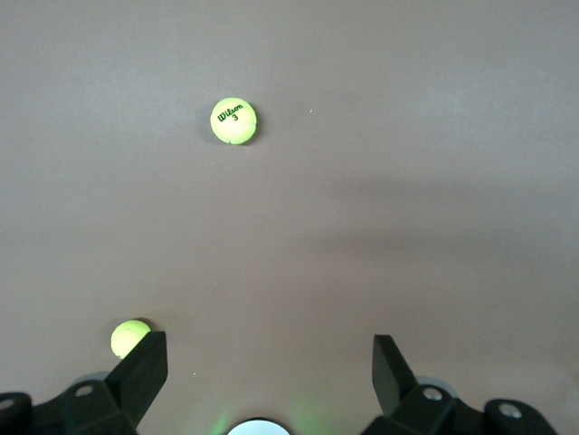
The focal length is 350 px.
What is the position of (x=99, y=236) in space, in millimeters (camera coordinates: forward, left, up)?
(605, 334, -27)

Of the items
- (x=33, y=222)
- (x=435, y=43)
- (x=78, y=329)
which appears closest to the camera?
(x=435, y=43)

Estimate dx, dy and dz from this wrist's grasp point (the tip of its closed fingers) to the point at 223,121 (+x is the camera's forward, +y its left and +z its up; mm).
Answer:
(347, 91, 207)

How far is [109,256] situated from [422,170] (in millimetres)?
565

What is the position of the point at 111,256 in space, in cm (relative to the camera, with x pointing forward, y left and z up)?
(61.4, 31.8, -6.1)

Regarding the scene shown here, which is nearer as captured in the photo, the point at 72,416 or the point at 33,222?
the point at 72,416

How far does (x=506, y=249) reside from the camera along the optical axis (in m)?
0.63

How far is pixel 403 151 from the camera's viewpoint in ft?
1.92

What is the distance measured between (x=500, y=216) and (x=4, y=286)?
89.3cm

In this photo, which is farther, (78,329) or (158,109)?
(78,329)

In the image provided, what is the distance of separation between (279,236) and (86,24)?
445 millimetres

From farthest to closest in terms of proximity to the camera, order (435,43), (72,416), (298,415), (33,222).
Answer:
(298,415) > (33,222) > (435,43) > (72,416)

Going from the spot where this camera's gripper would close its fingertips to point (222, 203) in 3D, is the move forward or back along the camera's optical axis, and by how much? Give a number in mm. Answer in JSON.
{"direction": "forward", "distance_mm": 434}

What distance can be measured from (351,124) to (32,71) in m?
0.51

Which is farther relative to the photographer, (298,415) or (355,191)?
(298,415)

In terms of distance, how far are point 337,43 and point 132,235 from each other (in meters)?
0.47

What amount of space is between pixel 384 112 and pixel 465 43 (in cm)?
16.3

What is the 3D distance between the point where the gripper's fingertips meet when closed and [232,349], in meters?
0.54

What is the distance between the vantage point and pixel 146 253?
61.4 cm

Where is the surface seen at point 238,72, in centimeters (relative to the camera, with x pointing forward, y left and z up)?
(55.2, 8.5, 23.4)

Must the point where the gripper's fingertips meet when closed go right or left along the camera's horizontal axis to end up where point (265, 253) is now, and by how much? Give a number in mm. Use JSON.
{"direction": "left", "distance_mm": 37}

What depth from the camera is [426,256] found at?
2.065 feet

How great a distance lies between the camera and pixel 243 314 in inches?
25.40

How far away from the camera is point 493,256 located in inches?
24.94

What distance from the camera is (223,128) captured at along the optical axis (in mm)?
516

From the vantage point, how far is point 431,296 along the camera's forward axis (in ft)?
2.12

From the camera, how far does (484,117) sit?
0.58m
